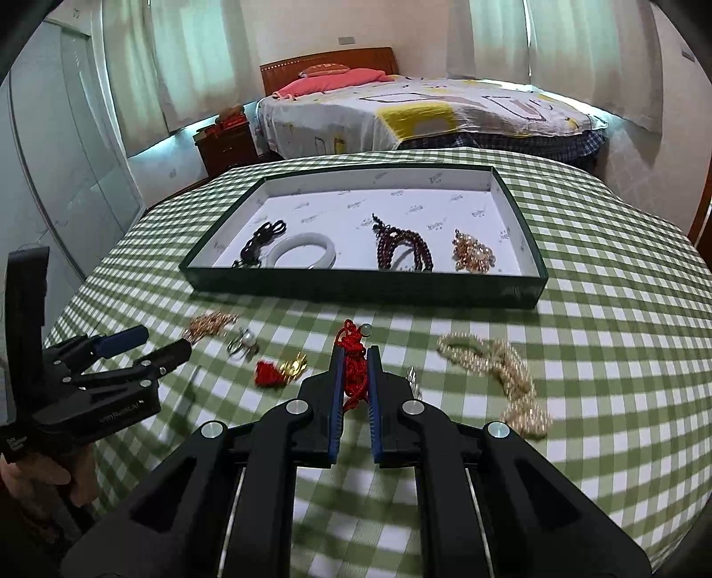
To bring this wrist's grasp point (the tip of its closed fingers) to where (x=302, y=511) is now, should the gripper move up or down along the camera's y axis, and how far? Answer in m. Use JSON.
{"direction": "down", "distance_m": 0.087}

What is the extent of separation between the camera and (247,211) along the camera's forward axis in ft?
1.136

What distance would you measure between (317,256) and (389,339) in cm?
11.8

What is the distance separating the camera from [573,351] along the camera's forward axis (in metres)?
0.150

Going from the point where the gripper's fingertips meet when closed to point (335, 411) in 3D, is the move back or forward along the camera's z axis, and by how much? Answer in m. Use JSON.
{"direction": "back", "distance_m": 0.056}

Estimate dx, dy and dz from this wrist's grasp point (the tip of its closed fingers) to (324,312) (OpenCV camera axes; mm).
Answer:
(-27, -16, 86)

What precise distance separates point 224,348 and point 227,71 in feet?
8.314

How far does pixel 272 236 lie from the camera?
1.005 ft

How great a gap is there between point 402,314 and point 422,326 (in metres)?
0.018

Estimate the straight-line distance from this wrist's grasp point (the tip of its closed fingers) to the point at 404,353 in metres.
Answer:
0.059

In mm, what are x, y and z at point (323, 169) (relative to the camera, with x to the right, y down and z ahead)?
(-46, -162, 354)

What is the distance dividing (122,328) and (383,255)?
31.5 centimetres

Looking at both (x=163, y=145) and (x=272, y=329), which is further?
(x=163, y=145)

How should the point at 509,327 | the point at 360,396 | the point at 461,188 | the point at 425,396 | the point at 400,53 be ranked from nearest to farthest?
the point at 360,396 → the point at 425,396 → the point at 509,327 → the point at 461,188 → the point at 400,53

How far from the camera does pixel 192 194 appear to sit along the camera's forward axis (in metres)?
0.521

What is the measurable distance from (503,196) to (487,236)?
59mm

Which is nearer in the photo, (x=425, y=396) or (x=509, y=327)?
(x=425, y=396)

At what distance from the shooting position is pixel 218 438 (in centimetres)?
5.5

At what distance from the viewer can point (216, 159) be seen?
5.953 ft

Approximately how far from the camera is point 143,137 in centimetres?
154.3

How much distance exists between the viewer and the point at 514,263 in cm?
21.9

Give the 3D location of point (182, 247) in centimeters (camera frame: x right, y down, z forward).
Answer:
(-25.6, -5.7, 34.3)

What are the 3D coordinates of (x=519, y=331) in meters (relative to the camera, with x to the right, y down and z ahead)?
(0.119, 0.033, 0.173)

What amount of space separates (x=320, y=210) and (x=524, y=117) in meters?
0.877

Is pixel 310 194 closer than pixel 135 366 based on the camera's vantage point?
No

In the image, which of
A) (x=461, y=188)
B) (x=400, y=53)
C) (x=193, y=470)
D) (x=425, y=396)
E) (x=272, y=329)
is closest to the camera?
(x=193, y=470)

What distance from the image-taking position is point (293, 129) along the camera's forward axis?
3.658 feet
